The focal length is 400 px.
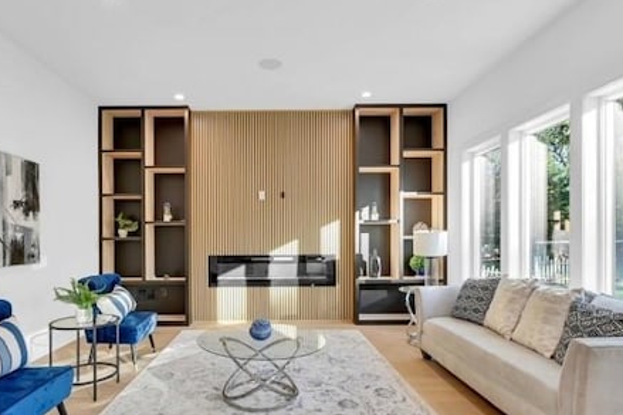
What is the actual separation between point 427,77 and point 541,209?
190 cm

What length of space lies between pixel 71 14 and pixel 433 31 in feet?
10.1

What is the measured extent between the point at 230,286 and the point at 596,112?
4.44 m

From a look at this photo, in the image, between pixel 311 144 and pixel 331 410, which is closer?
pixel 331 410

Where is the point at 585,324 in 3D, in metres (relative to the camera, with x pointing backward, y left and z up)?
(-2.54, -1.64, -0.72)

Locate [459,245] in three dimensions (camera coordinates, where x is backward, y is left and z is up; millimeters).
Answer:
(-5426, -1908, -515)

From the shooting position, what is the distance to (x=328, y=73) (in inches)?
180

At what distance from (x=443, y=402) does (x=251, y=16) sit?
3.38 meters

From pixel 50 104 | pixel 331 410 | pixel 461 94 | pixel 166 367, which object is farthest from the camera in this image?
pixel 461 94

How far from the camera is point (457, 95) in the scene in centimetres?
550

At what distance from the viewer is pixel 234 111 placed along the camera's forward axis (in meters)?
5.77

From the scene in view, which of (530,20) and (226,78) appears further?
(226,78)

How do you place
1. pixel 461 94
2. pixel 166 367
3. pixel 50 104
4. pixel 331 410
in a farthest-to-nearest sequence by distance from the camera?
1. pixel 461 94
2. pixel 50 104
3. pixel 166 367
4. pixel 331 410

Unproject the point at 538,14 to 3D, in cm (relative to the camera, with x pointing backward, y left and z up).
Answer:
(-360, -183, 155)

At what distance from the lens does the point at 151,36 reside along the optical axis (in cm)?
360

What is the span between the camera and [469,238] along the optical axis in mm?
5357

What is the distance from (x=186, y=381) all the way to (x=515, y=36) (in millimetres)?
4227

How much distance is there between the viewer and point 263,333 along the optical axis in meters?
3.04

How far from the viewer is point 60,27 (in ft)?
11.1

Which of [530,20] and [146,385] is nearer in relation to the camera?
[146,385]

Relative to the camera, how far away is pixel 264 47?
3906 millimetres

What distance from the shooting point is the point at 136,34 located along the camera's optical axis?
11.7 feet

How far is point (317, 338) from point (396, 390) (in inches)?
29.4
